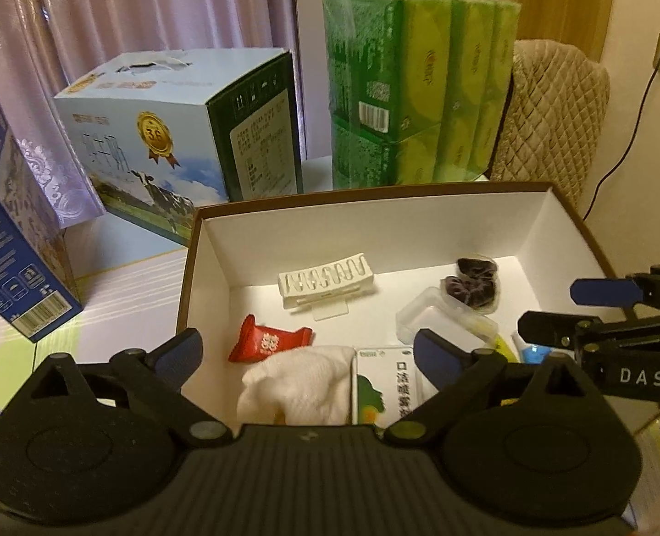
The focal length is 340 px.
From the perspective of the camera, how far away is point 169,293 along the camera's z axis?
34.7 cm

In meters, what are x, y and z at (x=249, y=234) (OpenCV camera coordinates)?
(-0.070, -0.028, 0.289)

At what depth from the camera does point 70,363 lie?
2.84 inches

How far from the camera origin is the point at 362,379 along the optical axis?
263mm

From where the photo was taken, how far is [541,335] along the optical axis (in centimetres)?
15.8

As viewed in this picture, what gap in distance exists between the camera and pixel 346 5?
22.2 cm

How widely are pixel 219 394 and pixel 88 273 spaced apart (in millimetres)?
263

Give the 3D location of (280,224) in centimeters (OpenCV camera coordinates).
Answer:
(-4.2, -3.6, 28.4)

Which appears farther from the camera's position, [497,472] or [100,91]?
[100,91]

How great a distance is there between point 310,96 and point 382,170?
963mm

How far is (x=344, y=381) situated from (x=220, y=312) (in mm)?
129

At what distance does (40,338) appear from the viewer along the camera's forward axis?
0.293 m

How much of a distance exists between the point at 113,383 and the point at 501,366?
0.362 ft

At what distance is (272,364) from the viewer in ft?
0.748

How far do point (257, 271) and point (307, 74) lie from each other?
995mm

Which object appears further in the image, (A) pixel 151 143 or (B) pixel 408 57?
(A) pixel 151 143

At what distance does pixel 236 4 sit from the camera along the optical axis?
832mm

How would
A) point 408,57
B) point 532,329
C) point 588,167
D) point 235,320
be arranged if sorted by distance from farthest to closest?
point 588,167, point 235,320, point 408,57, point 532,329

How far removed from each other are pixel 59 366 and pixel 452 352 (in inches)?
4.83

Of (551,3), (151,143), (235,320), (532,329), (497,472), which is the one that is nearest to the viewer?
(497,472)

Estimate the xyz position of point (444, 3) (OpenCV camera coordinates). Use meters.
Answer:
(0.102, -0.221, 0.214)

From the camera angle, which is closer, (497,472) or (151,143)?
(497,472)

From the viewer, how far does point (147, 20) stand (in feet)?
2.601
